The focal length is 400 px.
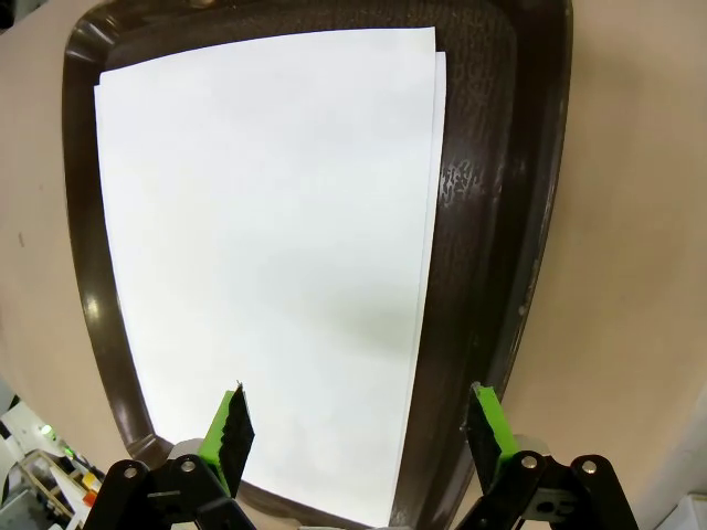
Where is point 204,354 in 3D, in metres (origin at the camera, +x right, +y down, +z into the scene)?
(-0.103, 0.054, 0.256)

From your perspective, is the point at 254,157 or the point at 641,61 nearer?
the point at 641,61

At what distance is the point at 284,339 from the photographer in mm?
225

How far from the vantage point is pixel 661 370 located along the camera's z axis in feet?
0.504

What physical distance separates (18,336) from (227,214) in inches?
19.05

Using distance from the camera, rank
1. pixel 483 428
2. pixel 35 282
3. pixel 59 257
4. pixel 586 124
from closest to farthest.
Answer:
pixel 483 428
pixel 586 124
pixel 59 257
pixel 35 282

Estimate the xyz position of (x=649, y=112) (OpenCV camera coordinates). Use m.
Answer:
(0.120, -0.067, 0.122)

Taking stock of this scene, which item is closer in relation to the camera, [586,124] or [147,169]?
[586,124]

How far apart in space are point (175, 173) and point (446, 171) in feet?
0.506

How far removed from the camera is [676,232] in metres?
0.133

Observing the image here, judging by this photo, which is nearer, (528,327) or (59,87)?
(528,327)

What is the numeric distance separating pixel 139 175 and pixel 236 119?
8.6 centimetres

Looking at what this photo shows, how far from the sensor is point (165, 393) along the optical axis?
0.956 feet

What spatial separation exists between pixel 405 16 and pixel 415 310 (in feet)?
0.445

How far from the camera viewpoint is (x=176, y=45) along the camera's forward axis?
0.184 metres

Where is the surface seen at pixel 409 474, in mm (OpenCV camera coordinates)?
(33, 124, 228)

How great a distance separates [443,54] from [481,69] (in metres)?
0.017

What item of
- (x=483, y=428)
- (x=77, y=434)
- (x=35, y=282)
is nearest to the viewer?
(x=483, y=428)

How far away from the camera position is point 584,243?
5.92 inches

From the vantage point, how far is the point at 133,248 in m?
0.247

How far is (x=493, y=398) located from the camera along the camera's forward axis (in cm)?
11.7

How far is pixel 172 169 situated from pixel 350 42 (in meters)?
0.127

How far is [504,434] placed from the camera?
9.9cm
